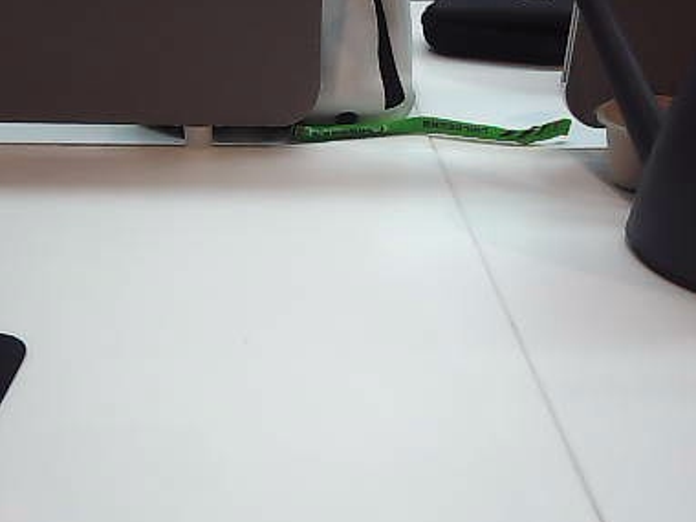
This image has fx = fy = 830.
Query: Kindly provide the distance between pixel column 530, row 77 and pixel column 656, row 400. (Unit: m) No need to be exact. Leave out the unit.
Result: 0.61
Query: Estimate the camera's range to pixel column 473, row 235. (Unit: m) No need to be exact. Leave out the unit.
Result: 0.56
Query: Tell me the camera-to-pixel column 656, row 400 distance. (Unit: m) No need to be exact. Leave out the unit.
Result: 0.40
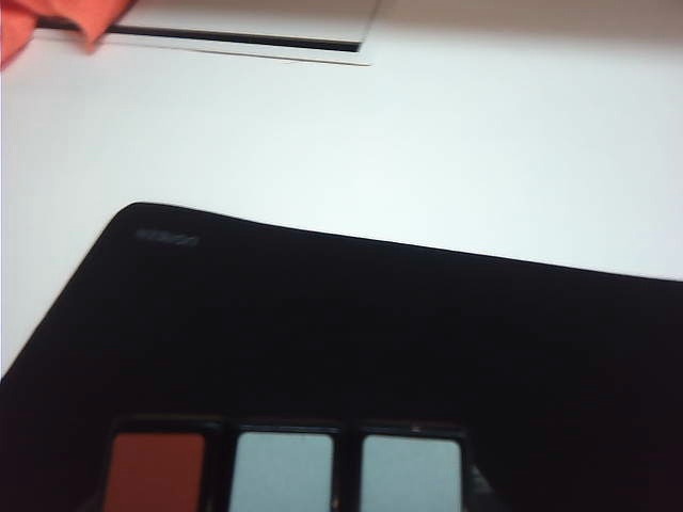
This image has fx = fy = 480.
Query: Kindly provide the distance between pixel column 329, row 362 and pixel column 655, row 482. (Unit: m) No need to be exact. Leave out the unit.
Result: 0.14
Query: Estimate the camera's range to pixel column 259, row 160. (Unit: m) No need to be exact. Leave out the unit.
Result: 0.31
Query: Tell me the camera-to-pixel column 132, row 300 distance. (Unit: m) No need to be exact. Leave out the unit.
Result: 0.25
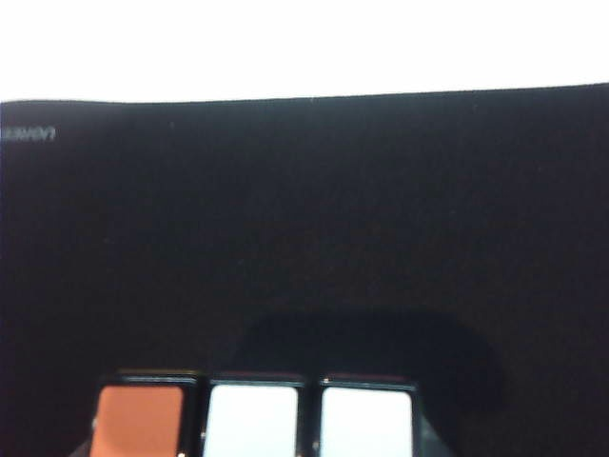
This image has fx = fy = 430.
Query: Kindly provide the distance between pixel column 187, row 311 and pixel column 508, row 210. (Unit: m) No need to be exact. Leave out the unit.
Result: 0.12
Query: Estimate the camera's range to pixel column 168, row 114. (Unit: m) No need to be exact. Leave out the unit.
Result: 0.21
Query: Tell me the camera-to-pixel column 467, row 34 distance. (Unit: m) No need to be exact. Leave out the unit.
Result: 0.20
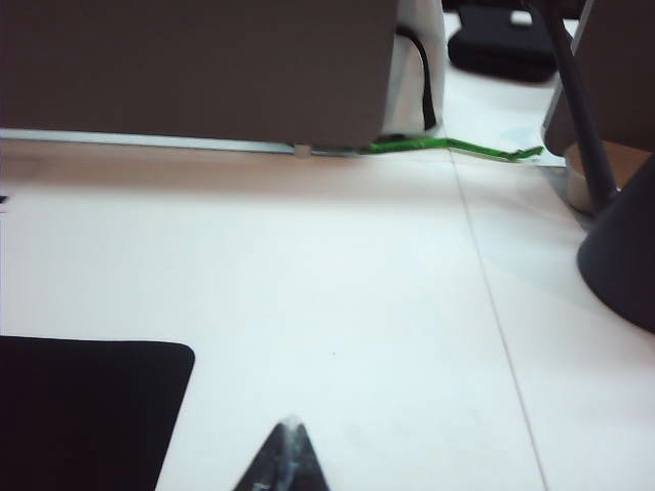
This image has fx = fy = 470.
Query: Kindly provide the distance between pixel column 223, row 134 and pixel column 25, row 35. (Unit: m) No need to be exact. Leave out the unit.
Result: 0.24
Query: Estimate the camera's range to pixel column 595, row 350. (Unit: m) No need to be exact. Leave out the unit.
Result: 0.40
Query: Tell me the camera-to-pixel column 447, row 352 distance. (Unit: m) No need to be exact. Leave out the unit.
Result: 0.39
